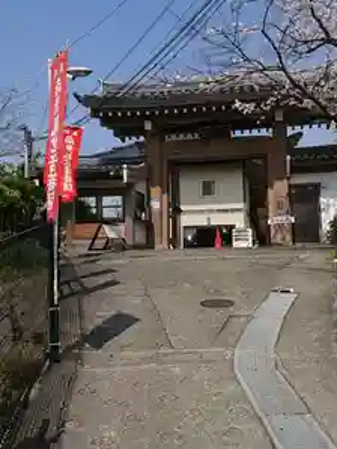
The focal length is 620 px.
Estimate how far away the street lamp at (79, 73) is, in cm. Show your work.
Endpoints: (66, 73), (92, 73)
Actual size ≈ 39.2 cm
Size in pixels = 92 - 66 = 26 px
Depth = focal length × actual size / size in pixels = 620 × 39.2 / 26 = 934.8 cm
